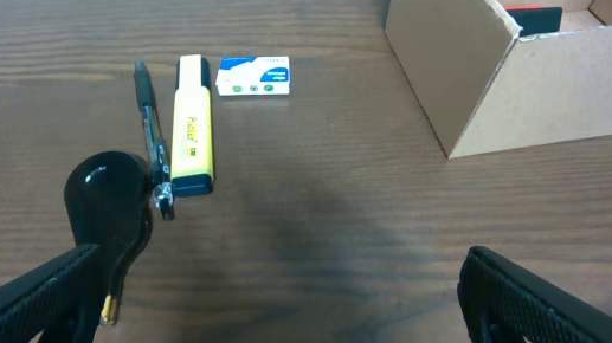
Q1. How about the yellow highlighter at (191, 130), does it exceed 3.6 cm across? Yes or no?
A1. no

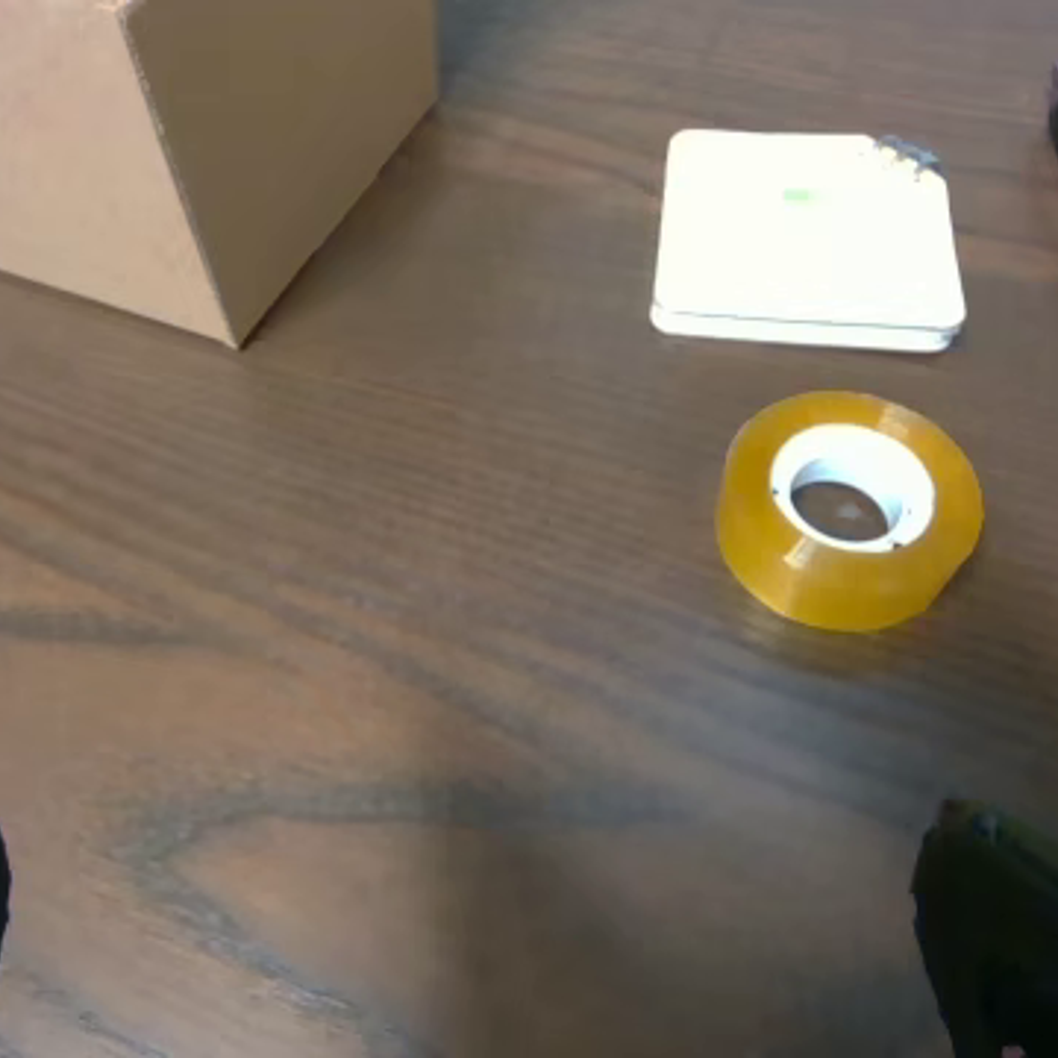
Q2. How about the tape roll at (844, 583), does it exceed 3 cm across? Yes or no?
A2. yes

